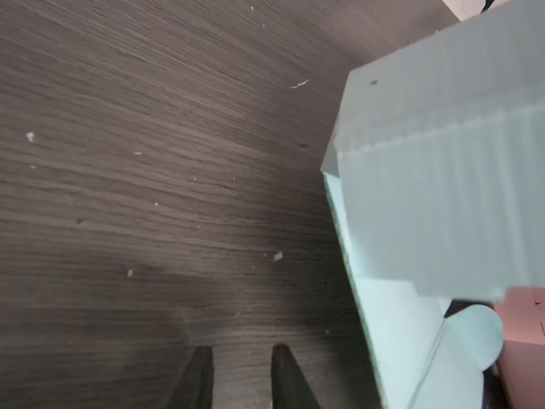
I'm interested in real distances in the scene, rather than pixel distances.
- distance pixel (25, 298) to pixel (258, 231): 3.8 inches
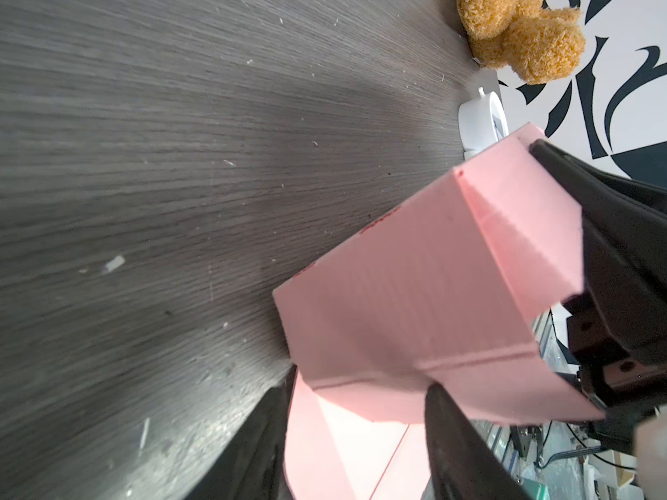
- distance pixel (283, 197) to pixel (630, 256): 6.1 inches
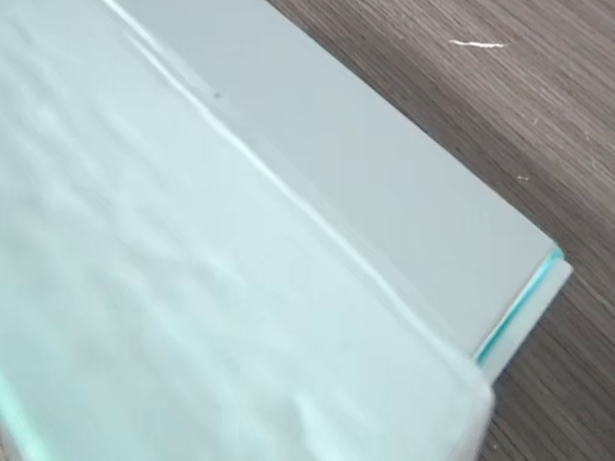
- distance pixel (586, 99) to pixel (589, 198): 1.6 inches
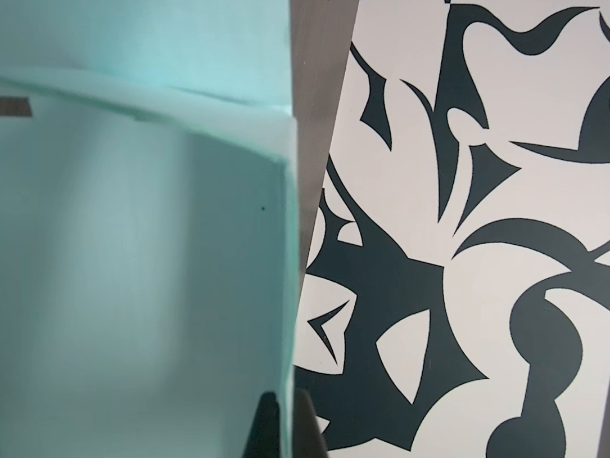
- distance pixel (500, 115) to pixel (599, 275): 8.3 inches
